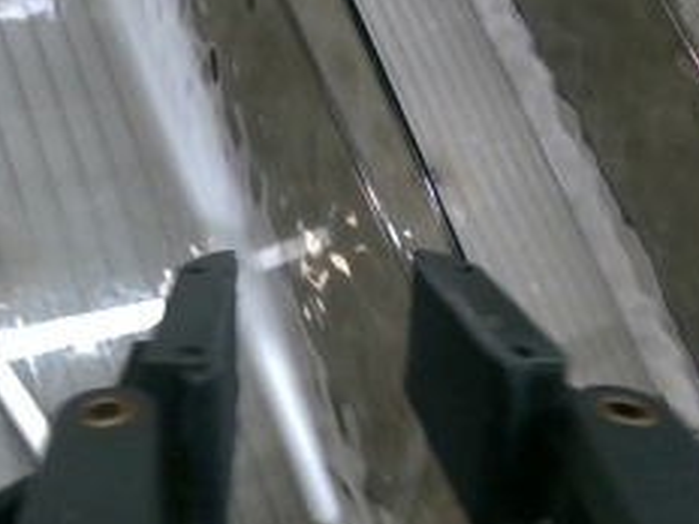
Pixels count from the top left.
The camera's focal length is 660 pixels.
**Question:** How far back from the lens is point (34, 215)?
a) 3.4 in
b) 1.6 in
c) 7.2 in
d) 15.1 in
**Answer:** c

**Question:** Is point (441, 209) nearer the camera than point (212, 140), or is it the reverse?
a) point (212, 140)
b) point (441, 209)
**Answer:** b

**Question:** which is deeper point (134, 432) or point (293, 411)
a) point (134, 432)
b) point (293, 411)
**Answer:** b

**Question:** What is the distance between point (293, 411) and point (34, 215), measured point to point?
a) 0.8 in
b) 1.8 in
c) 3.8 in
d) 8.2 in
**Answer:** c

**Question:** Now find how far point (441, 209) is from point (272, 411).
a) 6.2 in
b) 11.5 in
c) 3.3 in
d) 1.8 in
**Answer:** c

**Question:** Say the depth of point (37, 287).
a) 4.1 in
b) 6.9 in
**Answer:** b

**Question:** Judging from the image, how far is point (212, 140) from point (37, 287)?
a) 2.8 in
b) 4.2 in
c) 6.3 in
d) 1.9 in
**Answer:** a

